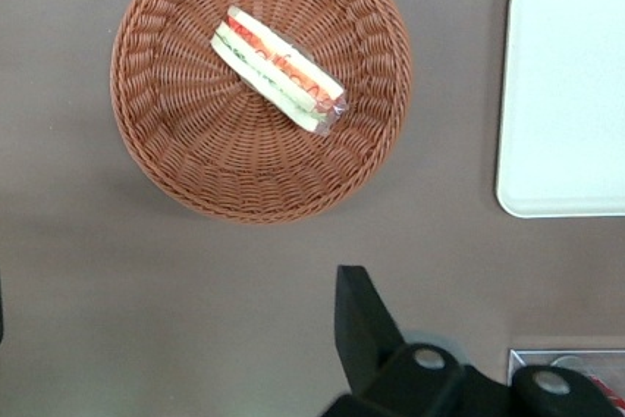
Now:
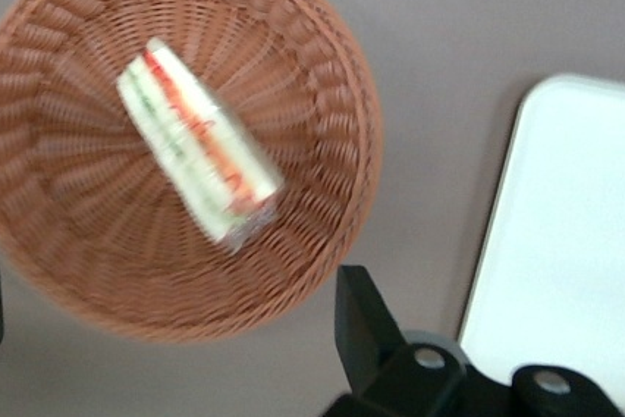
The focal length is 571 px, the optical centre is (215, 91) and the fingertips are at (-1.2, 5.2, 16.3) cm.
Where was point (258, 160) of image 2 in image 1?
[326, 75]
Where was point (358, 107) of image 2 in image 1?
[388, 26]
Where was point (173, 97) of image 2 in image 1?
[257, 44]
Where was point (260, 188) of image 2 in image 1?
[333, 91]
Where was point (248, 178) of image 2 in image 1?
[323, 86]
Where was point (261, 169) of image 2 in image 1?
[330, 79]
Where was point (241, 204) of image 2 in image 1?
[322, 104]
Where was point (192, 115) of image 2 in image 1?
[274, 53]
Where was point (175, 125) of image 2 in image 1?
[263, 63]
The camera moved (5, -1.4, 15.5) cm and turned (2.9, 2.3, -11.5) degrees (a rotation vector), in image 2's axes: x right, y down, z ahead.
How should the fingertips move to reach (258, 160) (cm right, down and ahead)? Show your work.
Same point in image 1: (326, 75)
Lens distortion: small
Corrected for the turn = (326, 75) rotated by (-2.9, -2.3, 11.5) degrees = (301, 124)
Disparity in x = 301 - 258 = 43 px
Pixels from centre = 301 - 215 = 86 px
Depth = (focal length * move right - pixels from centre * move ahead) / disparity = (571 * 5 - 86 * 15.5) / 43 = (2855 - 1333) / 43 = 1522 / 43 = 35.4 cm
Right of the camera = (x - centre x) * depth / focal length = (258 - 215) * 35.4 / 571 = 2.7 cm
Down from the camera = (y - centre y) * depth / focal length = (160 - 91) * 35.4 / 571 = 4.3 cm
From the fingertips = (right, down, depth) - fingertips = (2.7, 4.3, 35.4) - (-1.2, 5.2, 16.3) = (3.9, -0.9, 19.1) cm
If I closed now, would that point be between the fingertips? no
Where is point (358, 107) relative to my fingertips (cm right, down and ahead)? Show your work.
Same point in image 1: (388, 26)
Lens distortion: small
Corrected for the turn = (388, 26) rotated by (-2.9, -2.3, 11.5) degrees = (369, 88)
Disparity in y = 88 - 107 = -19 px
Pixels from centre = 88 - 91 = -3 px
Depth = (focal length * move down - pixels from centre * move ahead) / disparity = (571 * (-1.4) - (-3) * 15.5) / (-19) = (-799.4 - (-46.5)) / (-19) = -752.9 / (-19) = 39.6 cm
Right of the camera = (x - centre x) * depth / focal length = (358 - 215) * 39.6 / 571 = 9.9 cm
Down from the camera = (y - centre y) * depth / focal length = (107 - 91) * 39.6 / 571 = 1.1 cm
From the fingertips = (right, down, depth) - fingertips = (9.9, 1.1, 39.6) - (-1.2, 5.2, 16.3) = (11.1, -4.1, 23.3) cm
If I closed now, would that point be between the fingertips? no
